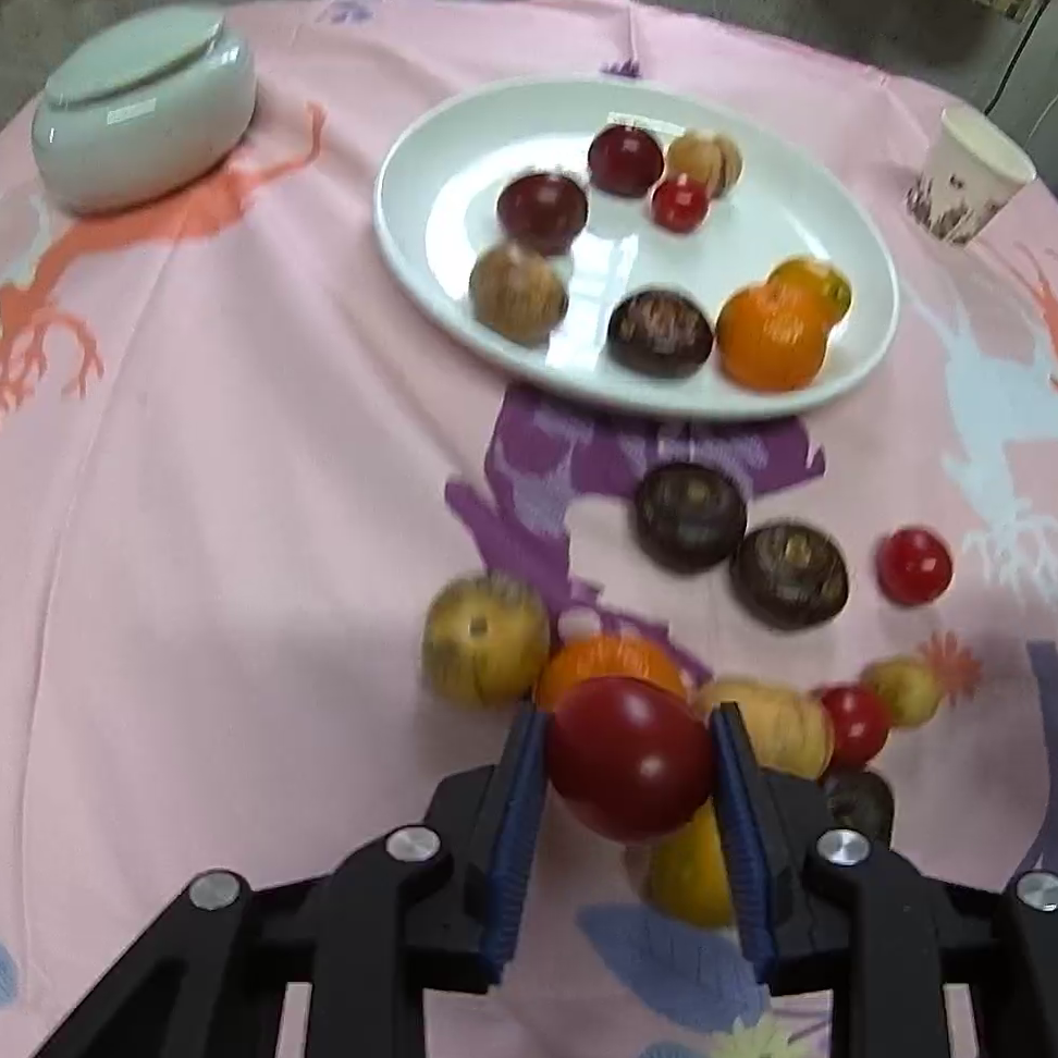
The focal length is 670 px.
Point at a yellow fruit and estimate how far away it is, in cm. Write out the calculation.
Location: (489, 631)
Opposite edges: (486, 574), (486, 705)
Span in the image = 705 - 574 = 131 px
True span: about 3.9 cm
Depth = focal length * true span / span in the image = 670 * 3.9 / 131 = 19.9 cm
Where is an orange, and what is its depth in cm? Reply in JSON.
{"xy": [773, 328], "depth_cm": 25.0}
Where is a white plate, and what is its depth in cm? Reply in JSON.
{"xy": [446, 170], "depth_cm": 28.7}
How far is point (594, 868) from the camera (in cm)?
19.3
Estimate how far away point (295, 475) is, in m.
0.22
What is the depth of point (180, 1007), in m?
0.04
